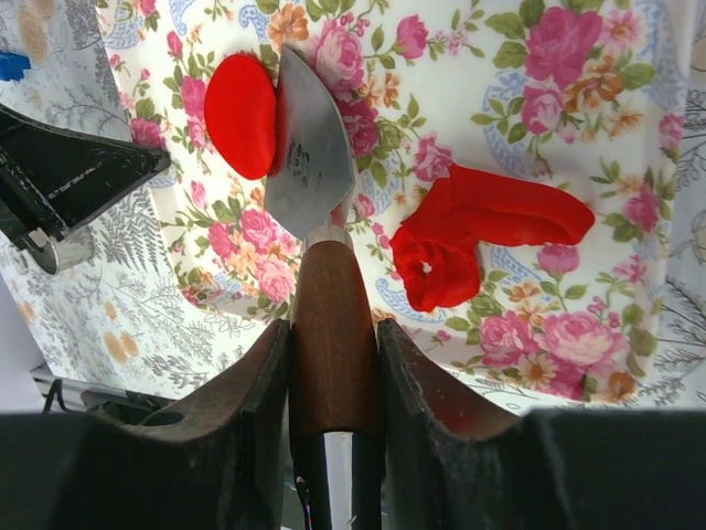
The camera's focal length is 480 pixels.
how far away is pixel (141, 240) from pixel (158, 172)
(in inches) Answer in a sentence.
distance from pixel (158, 172) to pixel (141, 240) is roughly 3.8 inches
which one is more distant pixel (259, 61) or pixel (158, 172)
Answer in a sentence.
For pixel (259, 61) versus pixel (158, 172), the deeper object is pixel (158, 172).
Is pixel (361, 289) nearer to the camera than pixel (638, 304), or the other way round? Answer in a sentence.
In the depth comparison of pixel (638, 304) and pixel (361, 289), the closer one is pixel (361, 289).
Taking depth into account, what's the distance between pixel (361, 289) and pixel (584, 326) (inches)? Answer in a sentence.
A string stretched from pixel (361, 289) to pixel (584, 326) would measure 4.2 inches.
